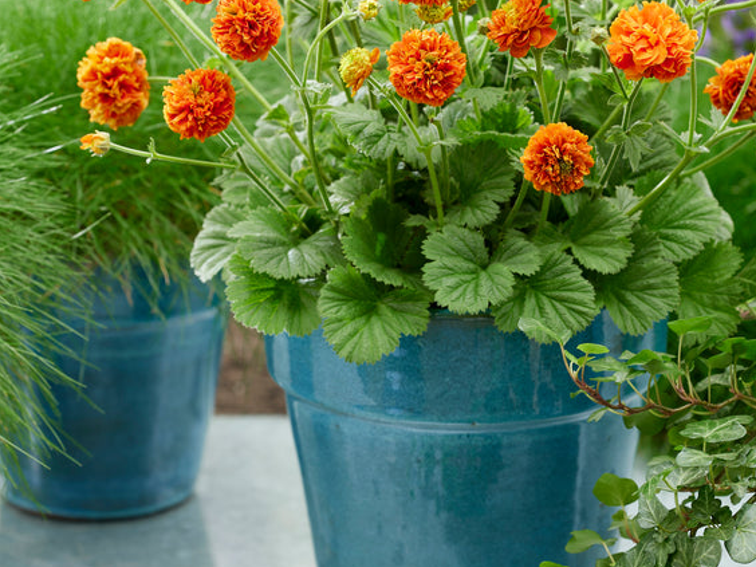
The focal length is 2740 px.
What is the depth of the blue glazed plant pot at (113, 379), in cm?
178.3
